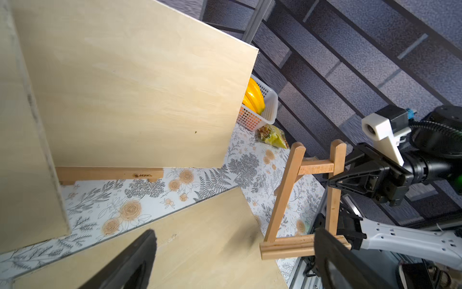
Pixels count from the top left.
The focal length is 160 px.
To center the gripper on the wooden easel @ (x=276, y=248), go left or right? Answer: I'm going with right.
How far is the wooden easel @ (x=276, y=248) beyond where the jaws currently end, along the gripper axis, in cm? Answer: Something like 14.8 centimeters.
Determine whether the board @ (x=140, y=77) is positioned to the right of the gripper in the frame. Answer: No.
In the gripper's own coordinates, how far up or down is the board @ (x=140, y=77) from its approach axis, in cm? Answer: In the gripper's own frame, the vertical correction needed to align with the board @ (x=140, y=77) is 5.6 centimeters up.
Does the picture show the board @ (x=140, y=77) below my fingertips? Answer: No.
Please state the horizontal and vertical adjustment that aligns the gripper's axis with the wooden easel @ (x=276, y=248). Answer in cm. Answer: It's 9.1 centimeters to the right and 24.8 centimeters down in the gripper's frame.
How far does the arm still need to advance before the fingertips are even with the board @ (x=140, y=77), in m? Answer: It's 0.238 meters.
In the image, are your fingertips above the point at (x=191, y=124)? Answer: No.
